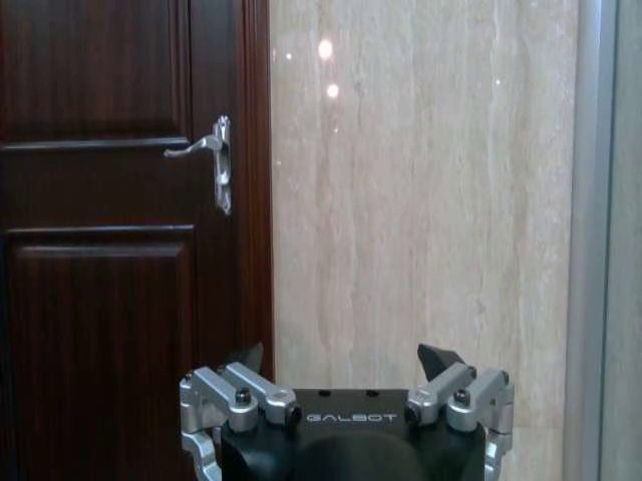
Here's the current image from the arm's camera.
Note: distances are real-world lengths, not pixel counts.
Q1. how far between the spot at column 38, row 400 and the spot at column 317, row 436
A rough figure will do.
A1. Straight line: 35 in.

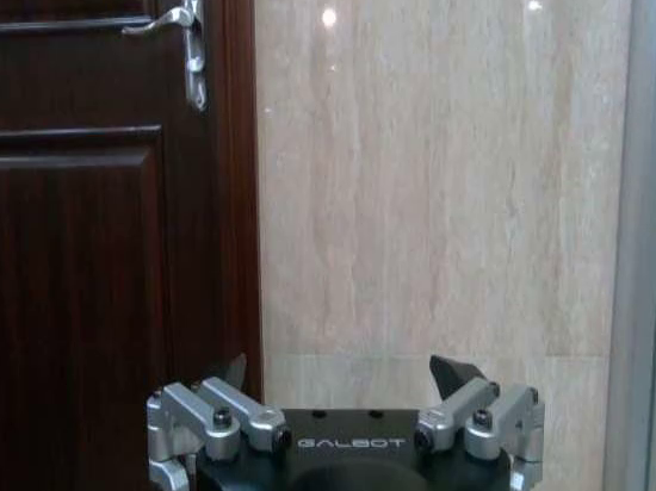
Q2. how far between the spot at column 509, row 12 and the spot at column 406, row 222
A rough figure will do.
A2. Straight line: 10 in.

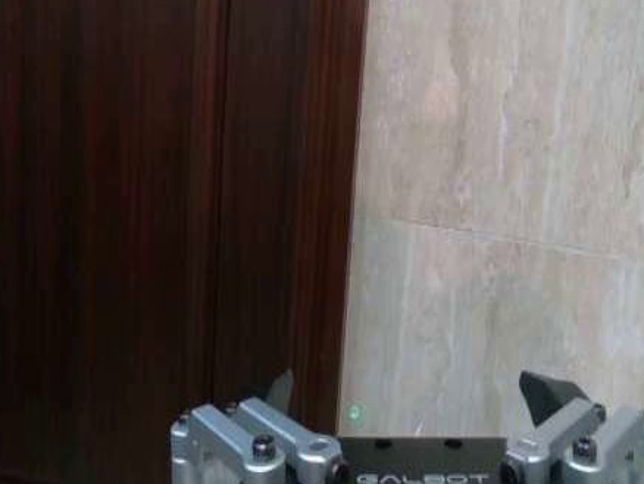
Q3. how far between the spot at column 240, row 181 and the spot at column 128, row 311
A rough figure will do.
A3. Straight line: 8 in.

